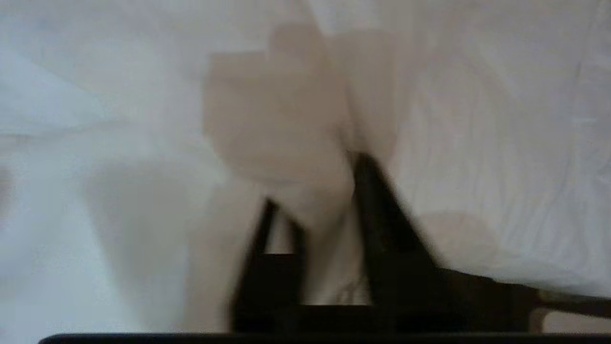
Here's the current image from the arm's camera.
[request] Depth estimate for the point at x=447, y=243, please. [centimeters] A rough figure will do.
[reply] approx. 33 centimeters
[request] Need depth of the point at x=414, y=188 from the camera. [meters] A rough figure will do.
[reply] approx. 0.31 meters
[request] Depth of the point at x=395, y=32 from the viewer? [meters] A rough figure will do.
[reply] approx. 0.33 meters
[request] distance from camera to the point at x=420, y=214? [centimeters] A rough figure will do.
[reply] approx. 31 centimeters
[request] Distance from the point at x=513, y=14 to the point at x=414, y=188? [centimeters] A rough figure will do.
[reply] approx. 26 centimeters
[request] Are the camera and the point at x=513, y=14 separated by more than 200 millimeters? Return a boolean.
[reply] true
